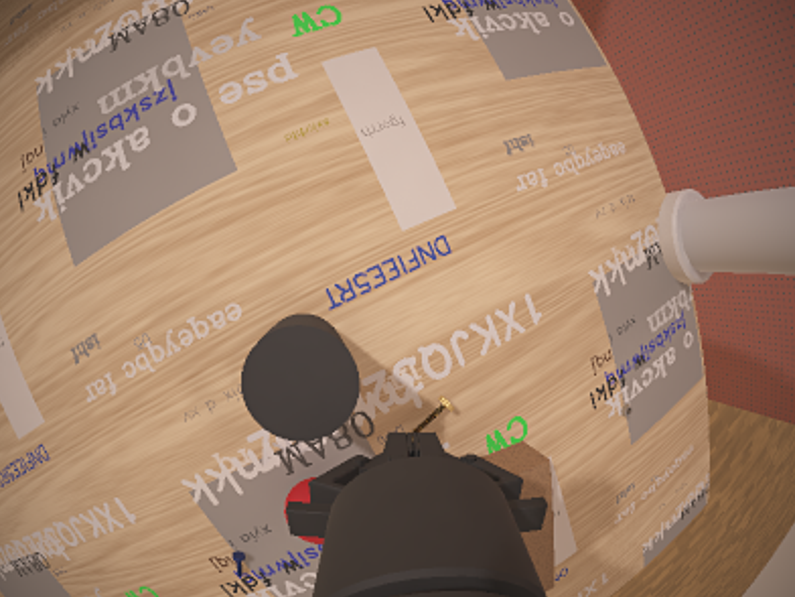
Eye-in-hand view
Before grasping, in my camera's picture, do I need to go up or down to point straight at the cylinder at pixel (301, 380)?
up

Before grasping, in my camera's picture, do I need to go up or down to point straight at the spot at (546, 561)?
down

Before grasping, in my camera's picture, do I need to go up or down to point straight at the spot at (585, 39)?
up

